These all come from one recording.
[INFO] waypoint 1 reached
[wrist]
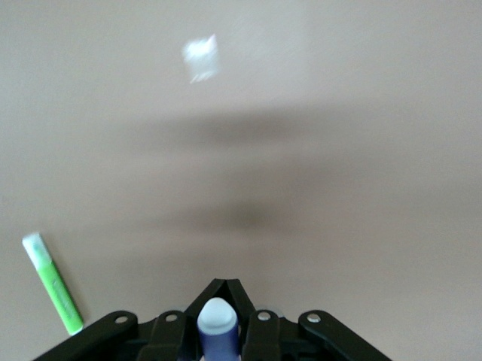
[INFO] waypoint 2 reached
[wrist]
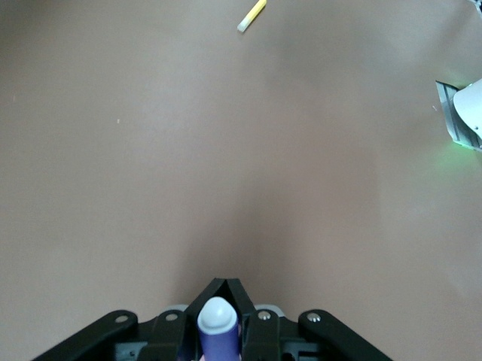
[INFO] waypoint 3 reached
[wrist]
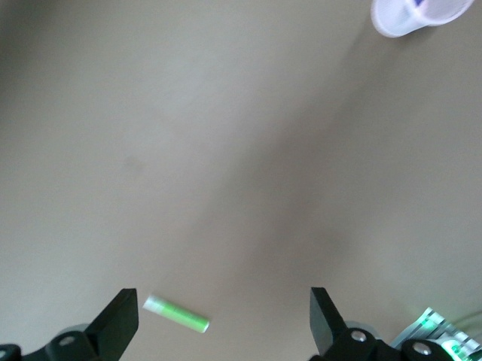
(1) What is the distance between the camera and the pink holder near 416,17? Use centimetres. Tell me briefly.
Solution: From where the picture was taken, the pink holder near 416,17 is about 38.7 centimeters away.
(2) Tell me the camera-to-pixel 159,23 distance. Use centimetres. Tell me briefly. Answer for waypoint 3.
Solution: The depth of pixel 159,23 is 43.5 centimeters.
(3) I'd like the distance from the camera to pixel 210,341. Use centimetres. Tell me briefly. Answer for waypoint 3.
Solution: In camera coordinates, pixel 210,341 has a depth of 59.4 centimeters.
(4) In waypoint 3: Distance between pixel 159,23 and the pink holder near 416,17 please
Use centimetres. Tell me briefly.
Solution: A string stretched from pixel 159,23 to the pink holder near 416,17 would measure 36.0 centimeters.
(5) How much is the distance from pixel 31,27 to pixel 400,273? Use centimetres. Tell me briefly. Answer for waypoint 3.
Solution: Measured in 3D, the distance from pixel 31,27 to pixel 400,273 is 75.8 centimeters.
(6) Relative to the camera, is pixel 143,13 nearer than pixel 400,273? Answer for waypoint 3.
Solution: yes
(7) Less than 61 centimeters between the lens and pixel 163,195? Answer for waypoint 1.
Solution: yes
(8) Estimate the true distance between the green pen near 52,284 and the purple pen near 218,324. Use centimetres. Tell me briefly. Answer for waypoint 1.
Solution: From the green pen near 52,284 to the purple pen near 218,324 it is 29.1 centimeters.
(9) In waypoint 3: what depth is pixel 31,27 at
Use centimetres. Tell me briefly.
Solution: The camera is separated from pixel 31,27 by 42.8 centimeters.
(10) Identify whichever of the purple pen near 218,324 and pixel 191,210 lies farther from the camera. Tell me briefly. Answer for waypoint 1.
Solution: For the purple pen near 218,324 versus pixel 191,210, the deeper object is pixel 191,210.
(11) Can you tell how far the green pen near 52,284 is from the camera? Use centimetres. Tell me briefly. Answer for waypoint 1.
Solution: The green pen near 52,284 is at a depth of 31.8 centimeters.
